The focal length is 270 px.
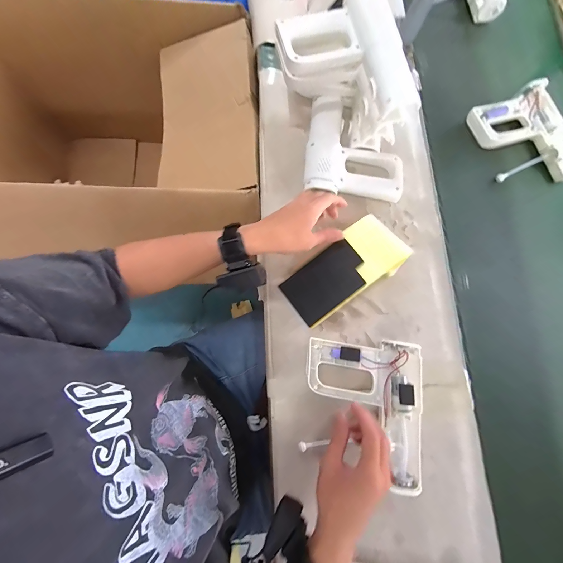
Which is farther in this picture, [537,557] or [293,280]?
[537,557]

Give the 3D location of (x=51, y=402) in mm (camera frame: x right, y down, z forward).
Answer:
(-176, 92, 203)

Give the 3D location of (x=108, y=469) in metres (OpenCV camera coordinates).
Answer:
(-0.146, 0.159, 0.225)

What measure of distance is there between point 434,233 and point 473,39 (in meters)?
0.580

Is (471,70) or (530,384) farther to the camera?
(471,70)

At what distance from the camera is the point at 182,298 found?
1.156 meters

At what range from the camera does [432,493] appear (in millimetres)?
416

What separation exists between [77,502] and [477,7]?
3.621ft

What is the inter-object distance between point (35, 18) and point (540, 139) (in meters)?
1.114

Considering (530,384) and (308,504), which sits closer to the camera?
(308,504)

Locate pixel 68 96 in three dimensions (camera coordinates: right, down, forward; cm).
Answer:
(-60.5, -52.6, 75.7)

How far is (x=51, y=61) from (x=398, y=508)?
119.7cm

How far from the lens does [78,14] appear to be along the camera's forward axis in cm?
58.1

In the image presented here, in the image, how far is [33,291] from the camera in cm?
24.9

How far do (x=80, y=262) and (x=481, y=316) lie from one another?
0.720 meters

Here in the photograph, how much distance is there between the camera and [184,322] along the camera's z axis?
117.3 cm

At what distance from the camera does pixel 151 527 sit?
0.790ft

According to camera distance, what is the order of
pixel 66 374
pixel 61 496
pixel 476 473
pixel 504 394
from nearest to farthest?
pixel 61 496 → pixel 66 374 → pixel 476 473 → pixel 504 394

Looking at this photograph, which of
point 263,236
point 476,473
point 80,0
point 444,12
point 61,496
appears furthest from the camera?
point 444,12

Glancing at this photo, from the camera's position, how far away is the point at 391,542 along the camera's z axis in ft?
1.318

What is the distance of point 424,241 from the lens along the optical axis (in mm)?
494

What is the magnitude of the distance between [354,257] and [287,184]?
20.3cm

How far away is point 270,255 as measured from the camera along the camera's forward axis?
0.471 meters
